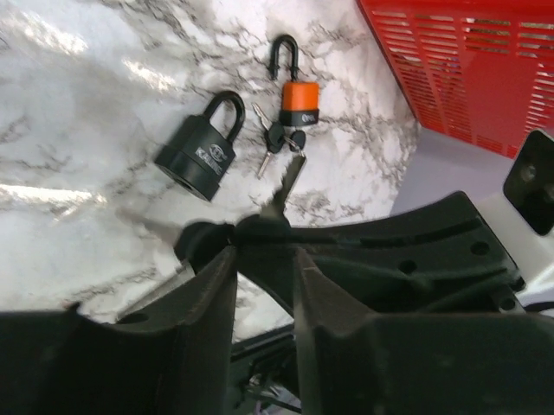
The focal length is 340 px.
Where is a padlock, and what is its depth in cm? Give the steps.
Location: (196, 156)
Opposite edges: (184, 121), (234, 157)
Size in pixels = √((234 − 184)² + (157 − 121)²) = 62 px
True size ≈ 5.0 cm
Distance from the camera = focal length × true size ÷ size in pixels = 340 × 5.0 ÷ 62 = 27.4 cm
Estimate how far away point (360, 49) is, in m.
0.42
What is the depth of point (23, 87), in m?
0.18
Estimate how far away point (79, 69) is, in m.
0.20
